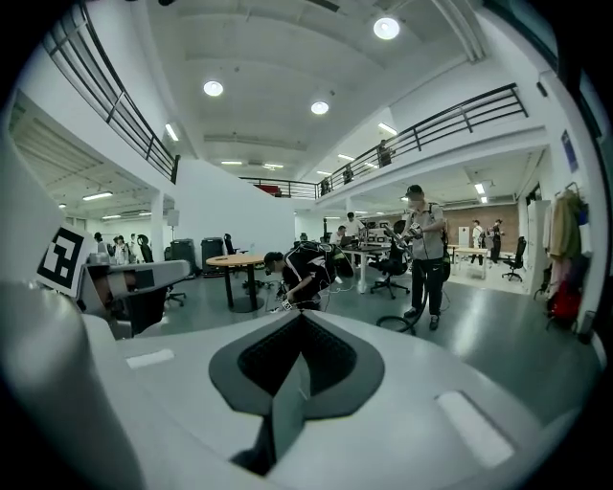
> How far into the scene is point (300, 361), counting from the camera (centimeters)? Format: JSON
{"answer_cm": 94.6}
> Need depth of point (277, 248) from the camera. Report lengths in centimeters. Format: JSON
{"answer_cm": 451.4}
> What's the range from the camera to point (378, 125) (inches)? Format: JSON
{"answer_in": 156.0}
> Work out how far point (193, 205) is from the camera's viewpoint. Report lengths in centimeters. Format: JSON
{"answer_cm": 350.2}
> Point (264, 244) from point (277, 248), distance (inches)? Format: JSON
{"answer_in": 16.3}
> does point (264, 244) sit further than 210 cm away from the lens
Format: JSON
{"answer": true}
